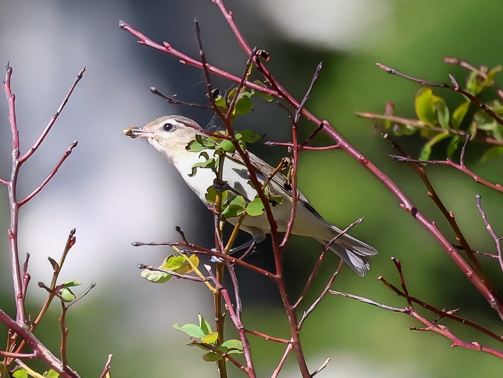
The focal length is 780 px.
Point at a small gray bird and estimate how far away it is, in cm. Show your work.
Location: (238, 179)
Edges: (129, 127), (369, 262)
Apparent size = √((369 − 129)² + (262 − 127)²) = 275 px
Real size ≈ 14.7 cm
Distance from the camera = focal length × real size ÷ apparent size = 780 × 14.7 ÷ 275 = 41.7 cm
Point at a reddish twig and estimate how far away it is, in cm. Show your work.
Location: (12, 200)
Edges: (8, 63), (20, 323)
Apparent size = √((20 − 8)² + (323 − 63)²) = 260 px
Real size ≈ 9.8 cm
Distance from the camera = focal length × real size ÷ apparent size = 780 × 9.8 ÷ 260 = 29.4 cm
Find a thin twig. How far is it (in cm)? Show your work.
Location: (52, 119)
Edges: (21, 163), (84, 66)
Apparent size = √((84 − 21)² + (163 − 66)²) = 116 px
Real size ≈ 4.5 cm
Distance from the camera = focal length × real size ÷ apparent size = 780 × 4.5 ÷ 116 = 30.3 cm
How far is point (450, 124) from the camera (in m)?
0.278
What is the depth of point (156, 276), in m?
0.289
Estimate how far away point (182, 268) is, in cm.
29.1
